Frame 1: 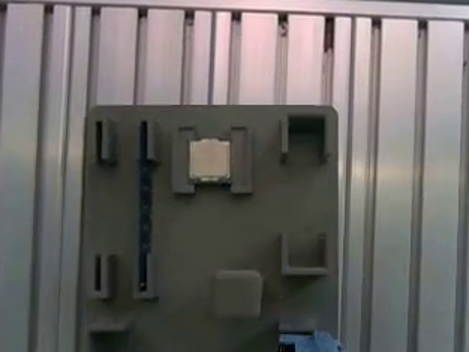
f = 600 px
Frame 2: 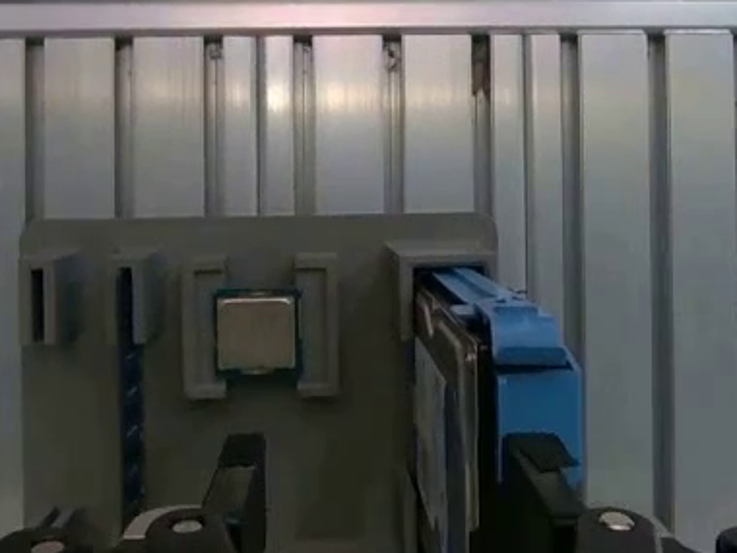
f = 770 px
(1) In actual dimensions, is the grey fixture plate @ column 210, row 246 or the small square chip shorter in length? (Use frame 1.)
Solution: The small square chip.
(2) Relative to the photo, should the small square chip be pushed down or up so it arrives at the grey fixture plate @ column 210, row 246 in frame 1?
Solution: Down.
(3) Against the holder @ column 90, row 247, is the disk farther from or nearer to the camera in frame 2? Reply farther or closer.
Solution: Closer.
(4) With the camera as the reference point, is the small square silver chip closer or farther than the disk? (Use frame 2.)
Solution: Farther.
